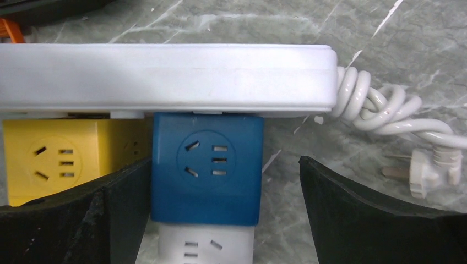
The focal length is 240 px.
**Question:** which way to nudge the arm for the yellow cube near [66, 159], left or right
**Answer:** Left

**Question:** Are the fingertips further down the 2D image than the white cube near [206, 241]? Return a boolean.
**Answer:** False

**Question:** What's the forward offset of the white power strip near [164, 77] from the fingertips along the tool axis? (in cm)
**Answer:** 0.8 cm

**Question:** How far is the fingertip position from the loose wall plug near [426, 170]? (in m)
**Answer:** 0.119 m

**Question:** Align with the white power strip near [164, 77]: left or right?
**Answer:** Left

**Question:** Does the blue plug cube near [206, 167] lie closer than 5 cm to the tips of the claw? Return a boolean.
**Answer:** True

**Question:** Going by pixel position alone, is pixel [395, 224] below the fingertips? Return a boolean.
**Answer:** True

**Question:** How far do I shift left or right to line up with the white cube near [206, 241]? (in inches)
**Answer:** 0.4 in left

